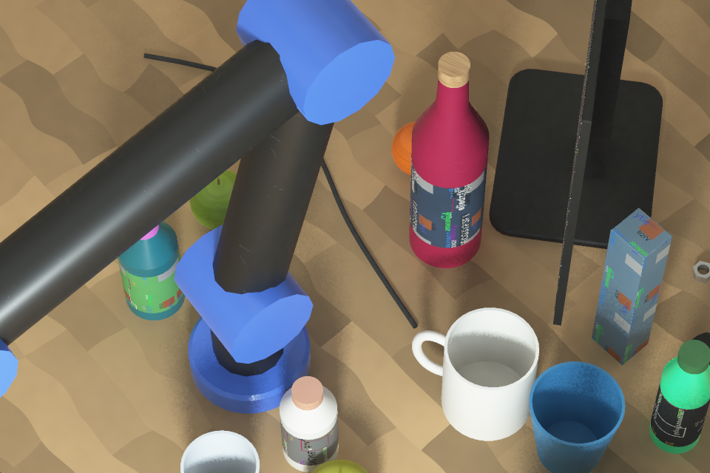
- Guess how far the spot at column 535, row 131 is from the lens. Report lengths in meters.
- about 2.24 m
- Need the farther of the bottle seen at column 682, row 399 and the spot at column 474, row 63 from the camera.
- the spot at column 474, row 63
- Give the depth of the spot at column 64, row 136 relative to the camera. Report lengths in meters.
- about 2.26 m
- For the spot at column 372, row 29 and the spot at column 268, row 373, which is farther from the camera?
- the spot at column 268, row 373
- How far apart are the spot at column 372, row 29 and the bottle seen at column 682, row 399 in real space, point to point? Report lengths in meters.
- about 0.50 m
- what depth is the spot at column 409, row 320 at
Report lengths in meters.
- about 2.12 m
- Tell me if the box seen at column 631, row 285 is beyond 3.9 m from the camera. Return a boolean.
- false
